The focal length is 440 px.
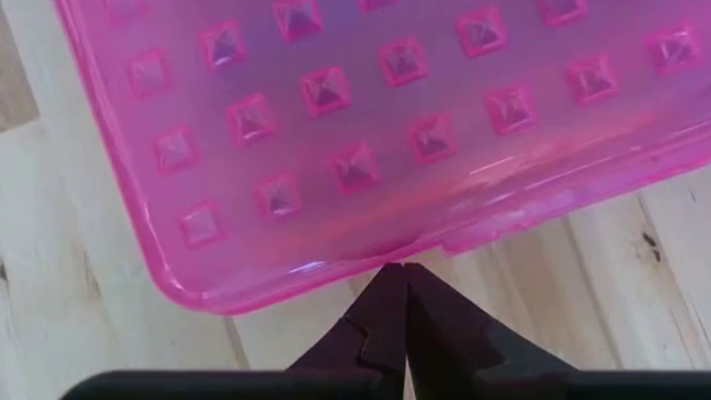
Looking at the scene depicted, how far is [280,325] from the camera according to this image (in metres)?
0.156

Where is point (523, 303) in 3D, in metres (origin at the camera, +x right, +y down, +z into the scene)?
(0.058, 0.036, 0.150)

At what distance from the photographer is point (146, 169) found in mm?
100

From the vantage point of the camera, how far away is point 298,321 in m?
0.156

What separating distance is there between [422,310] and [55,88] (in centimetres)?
16.2

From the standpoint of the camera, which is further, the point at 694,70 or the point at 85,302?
the point at 85,302

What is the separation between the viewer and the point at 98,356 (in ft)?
0.528

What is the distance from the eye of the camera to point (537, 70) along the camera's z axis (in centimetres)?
9.5

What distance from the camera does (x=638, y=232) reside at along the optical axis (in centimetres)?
14.8

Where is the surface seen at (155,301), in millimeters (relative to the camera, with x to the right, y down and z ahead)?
(-73, 37, 160)

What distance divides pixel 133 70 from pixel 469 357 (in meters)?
0.094

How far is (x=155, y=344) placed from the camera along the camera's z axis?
0.523 feet

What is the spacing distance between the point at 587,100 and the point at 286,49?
0.221ft

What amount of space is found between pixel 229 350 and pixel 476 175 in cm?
11.2

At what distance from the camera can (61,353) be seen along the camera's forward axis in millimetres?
162

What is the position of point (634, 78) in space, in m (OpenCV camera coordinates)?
(0.060, -0.026, 0.093)

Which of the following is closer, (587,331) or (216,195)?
(216,195)

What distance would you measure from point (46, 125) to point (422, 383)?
16.4cm

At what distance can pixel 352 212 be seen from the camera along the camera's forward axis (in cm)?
9.8

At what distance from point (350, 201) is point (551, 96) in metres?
0.049

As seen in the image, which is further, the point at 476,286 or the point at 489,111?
the point at 476,286
